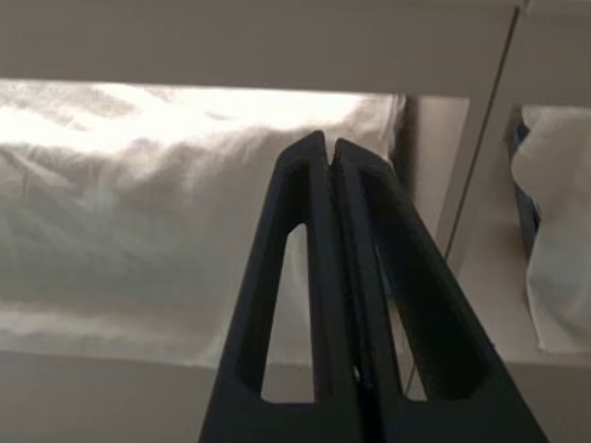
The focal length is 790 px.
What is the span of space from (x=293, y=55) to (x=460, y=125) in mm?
160

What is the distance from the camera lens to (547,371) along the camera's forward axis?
928mm

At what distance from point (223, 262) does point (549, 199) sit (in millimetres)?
385

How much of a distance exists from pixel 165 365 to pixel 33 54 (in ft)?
1.625

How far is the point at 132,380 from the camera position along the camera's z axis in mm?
993

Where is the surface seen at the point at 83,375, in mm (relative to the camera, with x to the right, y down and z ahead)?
(-270, 194, 993)

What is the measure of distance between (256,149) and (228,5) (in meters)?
0.303

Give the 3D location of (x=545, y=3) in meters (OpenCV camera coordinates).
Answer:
(0.160, -0.141, 0.512)

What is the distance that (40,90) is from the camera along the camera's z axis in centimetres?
87.3

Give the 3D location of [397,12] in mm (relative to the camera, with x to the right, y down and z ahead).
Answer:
(67, -139, 527)

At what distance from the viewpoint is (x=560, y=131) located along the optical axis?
2.845 ft

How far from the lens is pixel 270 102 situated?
83.2cm

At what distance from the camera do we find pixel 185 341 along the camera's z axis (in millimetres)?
910

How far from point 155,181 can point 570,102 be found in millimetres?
436

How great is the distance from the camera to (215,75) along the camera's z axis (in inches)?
22.49

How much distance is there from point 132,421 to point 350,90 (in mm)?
690

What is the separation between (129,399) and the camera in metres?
1.041

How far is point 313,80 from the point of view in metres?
0.578
